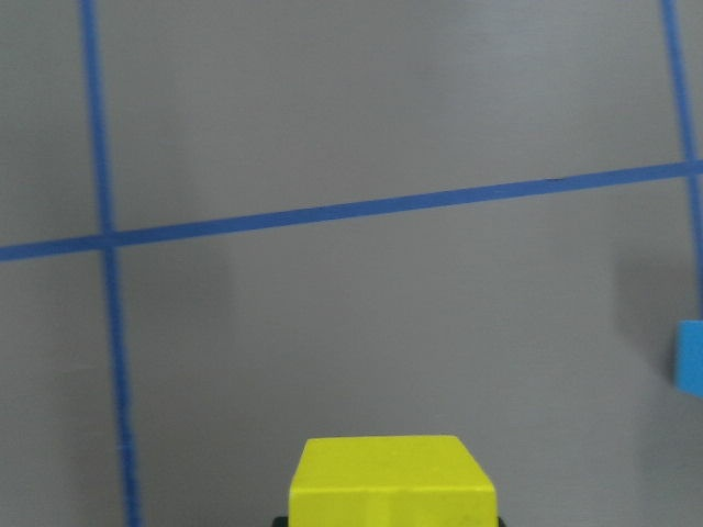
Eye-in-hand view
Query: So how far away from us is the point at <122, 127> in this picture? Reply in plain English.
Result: From the viewpoint of this photo, the point at <122, 127> is 34.0 cm away.
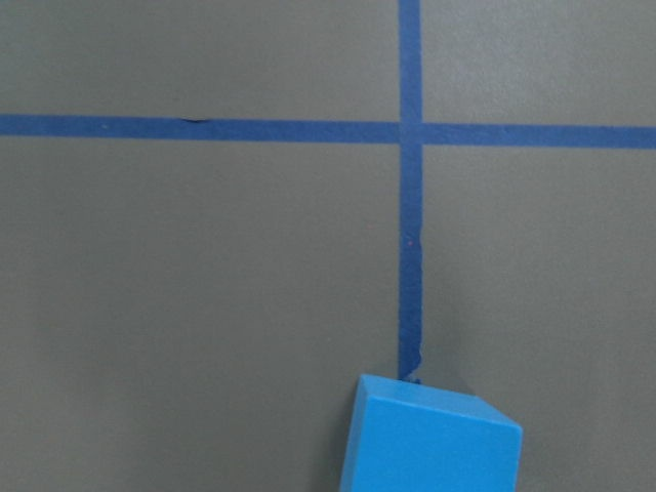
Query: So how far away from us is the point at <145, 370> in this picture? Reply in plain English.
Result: From the viewpoint of this photo, the point at <145, 370> is 24.1 cm away.
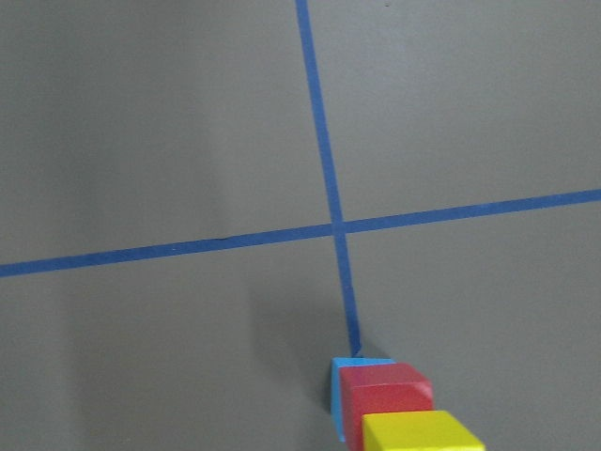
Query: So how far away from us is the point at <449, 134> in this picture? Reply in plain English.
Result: From the viewpoint of this photo, the point at <449, 134> is 36.9 cm away.
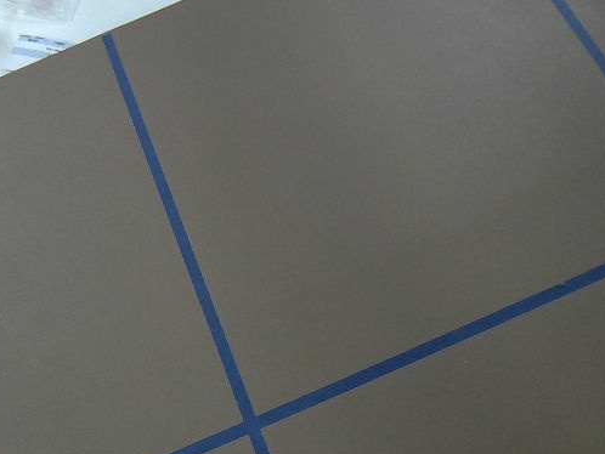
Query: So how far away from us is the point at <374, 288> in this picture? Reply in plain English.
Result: From the viewpoint of this photo, the point at <374, 288> is 46.7 cm away.
